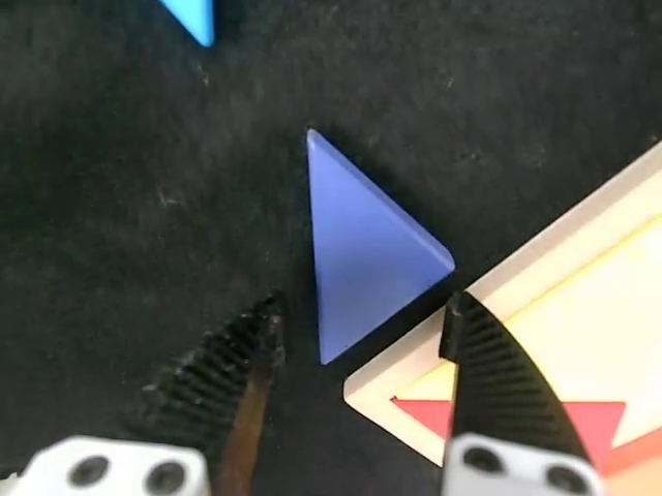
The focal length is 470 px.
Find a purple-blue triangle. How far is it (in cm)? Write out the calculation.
Position in the image: (362, 249)
Edges: (312, 247), (436, 239)
Size in the image = √((436 - 312)² + (247 - 239)²) = 124 px
Actual size ≈ 3.1 cm
Depth = focal length · actual size / size in the image = 470 · 3.1 / 124 = 11.8 cm
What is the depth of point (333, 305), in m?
0.124
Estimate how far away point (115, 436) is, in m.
0.081
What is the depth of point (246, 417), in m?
0.093
